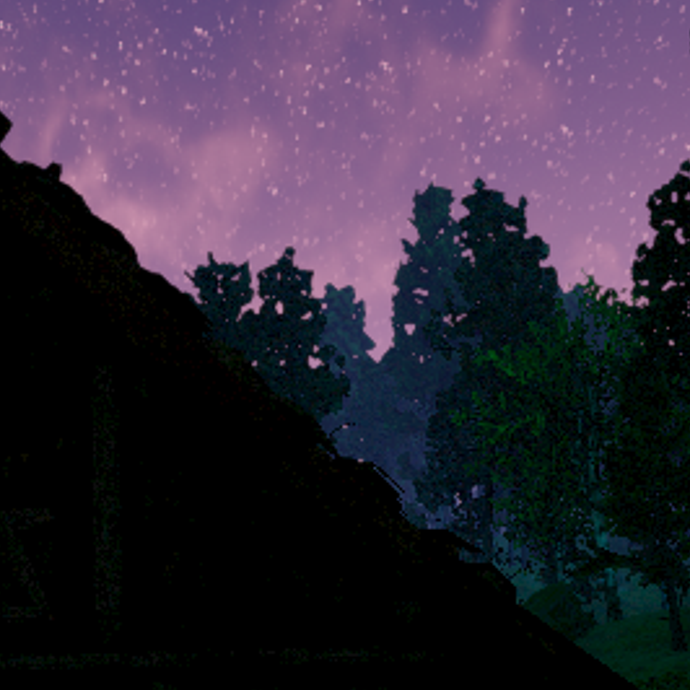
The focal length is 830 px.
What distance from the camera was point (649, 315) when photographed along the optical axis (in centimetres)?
4744

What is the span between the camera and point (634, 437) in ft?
138

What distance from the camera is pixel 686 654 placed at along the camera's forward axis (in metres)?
37.9

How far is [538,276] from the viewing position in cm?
8377

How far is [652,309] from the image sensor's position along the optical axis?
1873 inches

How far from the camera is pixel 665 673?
35051mm

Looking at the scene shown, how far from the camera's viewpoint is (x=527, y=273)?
82194 millimetres
